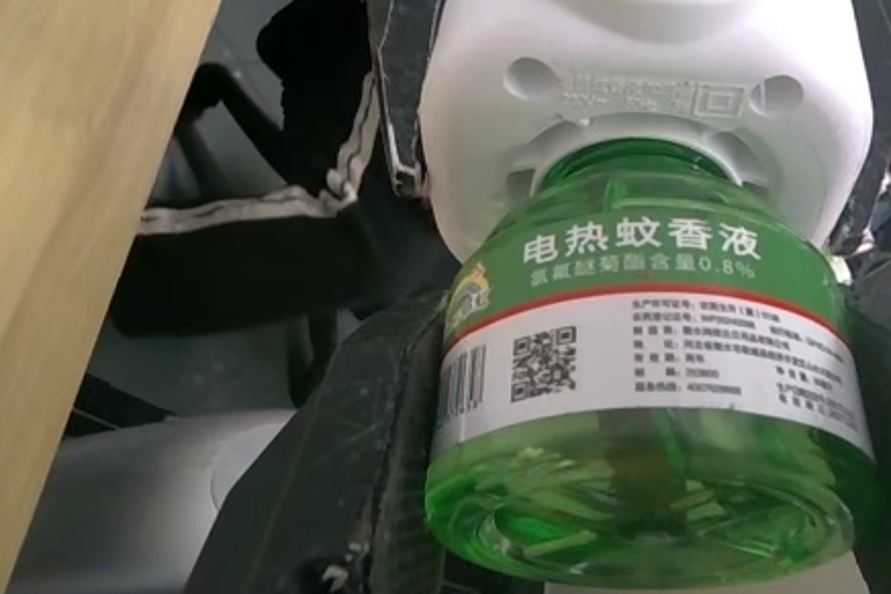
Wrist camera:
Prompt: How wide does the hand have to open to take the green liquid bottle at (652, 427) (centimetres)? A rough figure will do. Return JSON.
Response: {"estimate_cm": 4}

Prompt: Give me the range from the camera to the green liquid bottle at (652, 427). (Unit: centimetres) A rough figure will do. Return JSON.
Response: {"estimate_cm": 6}

